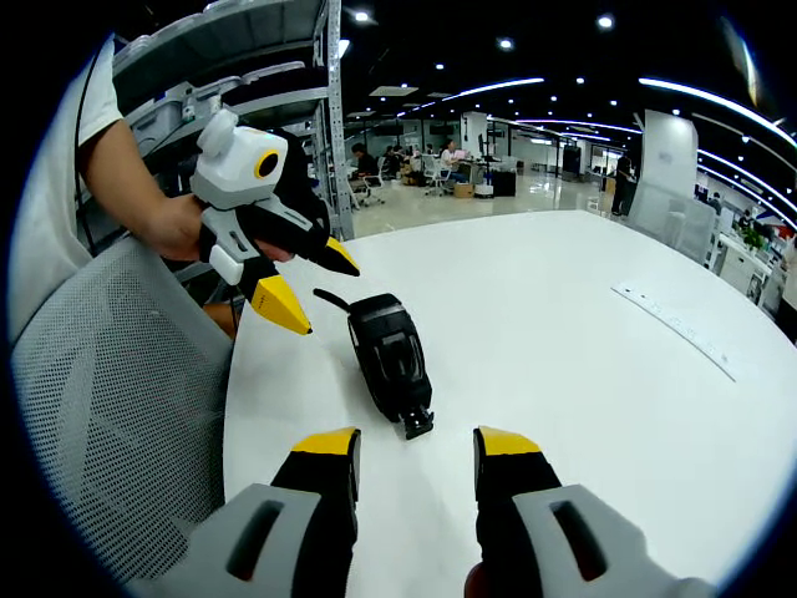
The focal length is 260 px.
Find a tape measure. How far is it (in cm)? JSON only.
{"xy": [389, 356], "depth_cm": 18.4}
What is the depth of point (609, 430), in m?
0.167
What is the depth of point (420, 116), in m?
5.302
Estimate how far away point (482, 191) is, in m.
4.242
